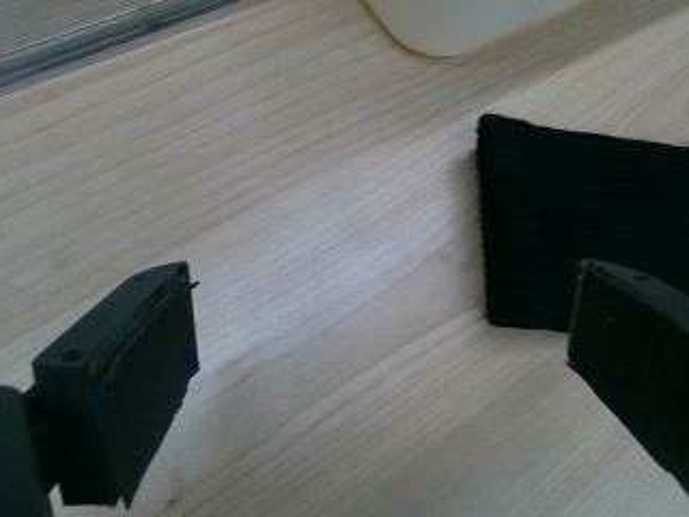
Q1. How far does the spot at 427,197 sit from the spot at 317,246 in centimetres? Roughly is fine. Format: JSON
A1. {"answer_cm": 4}

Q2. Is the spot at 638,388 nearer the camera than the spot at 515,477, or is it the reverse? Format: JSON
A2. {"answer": "spot at 638,388"}

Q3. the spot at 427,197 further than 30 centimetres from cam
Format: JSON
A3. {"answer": false}

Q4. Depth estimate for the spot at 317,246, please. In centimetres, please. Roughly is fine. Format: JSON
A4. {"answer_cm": 16}

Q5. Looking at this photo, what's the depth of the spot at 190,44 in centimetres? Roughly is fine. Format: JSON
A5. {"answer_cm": 18}

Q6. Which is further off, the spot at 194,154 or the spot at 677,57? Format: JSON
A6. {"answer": "spot at 677,57"}

